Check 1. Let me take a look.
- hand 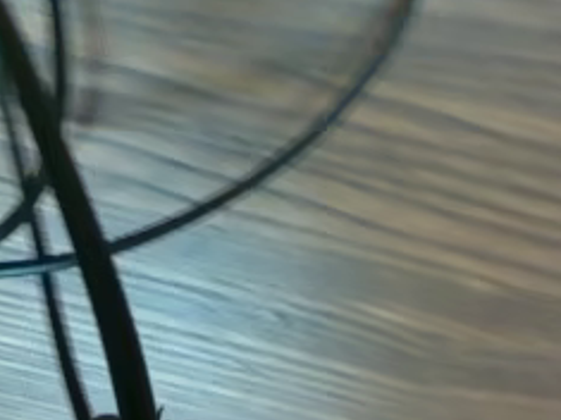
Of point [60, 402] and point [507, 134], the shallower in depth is point [507, 134].
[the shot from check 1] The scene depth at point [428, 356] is 251mm.
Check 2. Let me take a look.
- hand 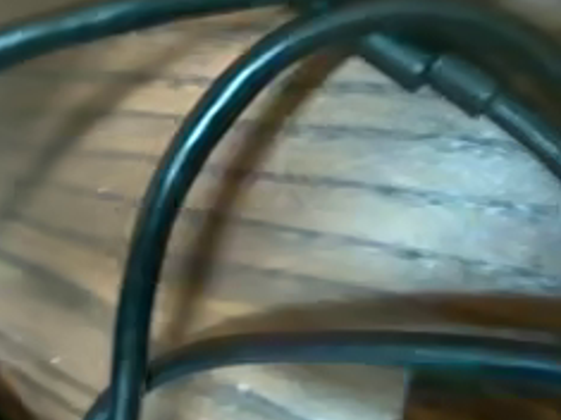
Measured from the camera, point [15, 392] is 132mm away.
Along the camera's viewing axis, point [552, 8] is 93mm out.
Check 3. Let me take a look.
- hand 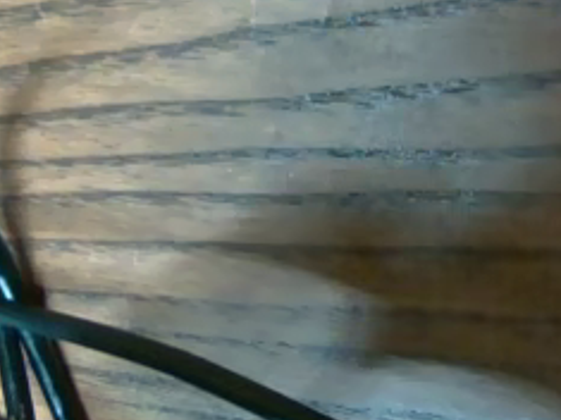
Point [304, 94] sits 112mm from the camera.
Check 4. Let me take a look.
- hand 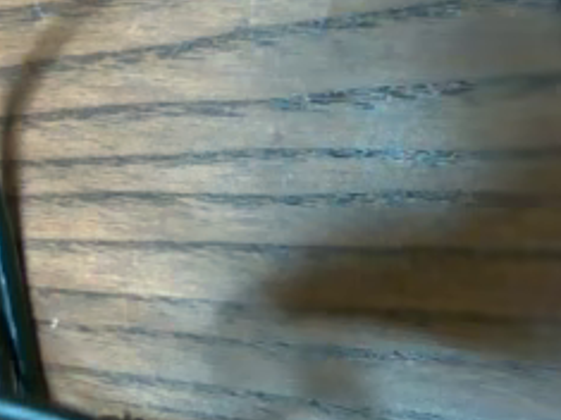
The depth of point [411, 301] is 114mm.
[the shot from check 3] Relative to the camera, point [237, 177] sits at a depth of 118mm.
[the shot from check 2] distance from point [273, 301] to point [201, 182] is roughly 20mm
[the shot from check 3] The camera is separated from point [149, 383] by 129mm.
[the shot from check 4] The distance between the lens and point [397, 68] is 108mm.
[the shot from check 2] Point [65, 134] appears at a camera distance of 122mm.
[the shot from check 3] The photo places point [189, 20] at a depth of 115mm.
